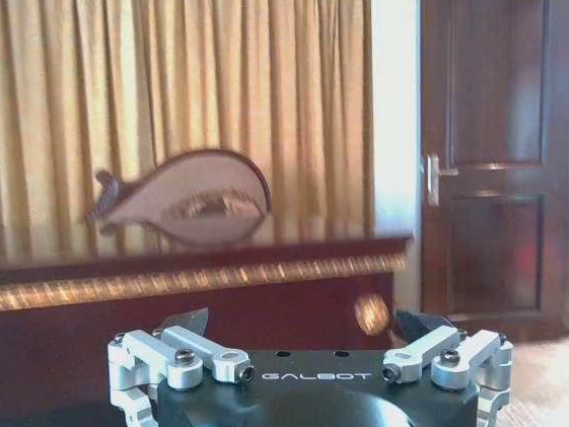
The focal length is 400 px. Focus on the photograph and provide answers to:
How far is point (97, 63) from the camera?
7.390ft

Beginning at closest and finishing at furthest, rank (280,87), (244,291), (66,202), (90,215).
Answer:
(244,291) → (90,215) → (66,202) → (280,87)

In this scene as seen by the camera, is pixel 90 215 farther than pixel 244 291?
Yes

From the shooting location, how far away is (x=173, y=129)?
8.050 ft

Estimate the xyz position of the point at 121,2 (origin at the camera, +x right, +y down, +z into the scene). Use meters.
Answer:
(-0.930, -1.203, 2.279)

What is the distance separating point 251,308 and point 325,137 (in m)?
2.380

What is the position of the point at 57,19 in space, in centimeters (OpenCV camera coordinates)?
(-125.9, -107.4, 221.2)

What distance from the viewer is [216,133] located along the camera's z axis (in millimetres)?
2507

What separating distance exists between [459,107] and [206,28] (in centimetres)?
157.1

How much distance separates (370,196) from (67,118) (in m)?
1.998

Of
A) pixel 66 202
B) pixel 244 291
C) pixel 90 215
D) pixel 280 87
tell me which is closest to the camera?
pixel 244 291

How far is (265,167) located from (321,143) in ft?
1.373

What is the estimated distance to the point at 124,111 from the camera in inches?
90.48

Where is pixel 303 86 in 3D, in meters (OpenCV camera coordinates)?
(0.130, -0.855, 2.704)

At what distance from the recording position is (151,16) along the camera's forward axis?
236.6 centimetres

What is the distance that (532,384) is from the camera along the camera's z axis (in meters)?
1.621

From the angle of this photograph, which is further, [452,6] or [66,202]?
[66,202]

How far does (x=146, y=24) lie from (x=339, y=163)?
149.4cm

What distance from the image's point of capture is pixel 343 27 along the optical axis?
2782 millimetres

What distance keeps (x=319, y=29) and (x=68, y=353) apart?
106.52 inches

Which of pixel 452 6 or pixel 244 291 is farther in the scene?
pixel 452 6

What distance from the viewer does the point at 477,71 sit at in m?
1.919

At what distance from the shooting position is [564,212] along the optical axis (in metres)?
2.007
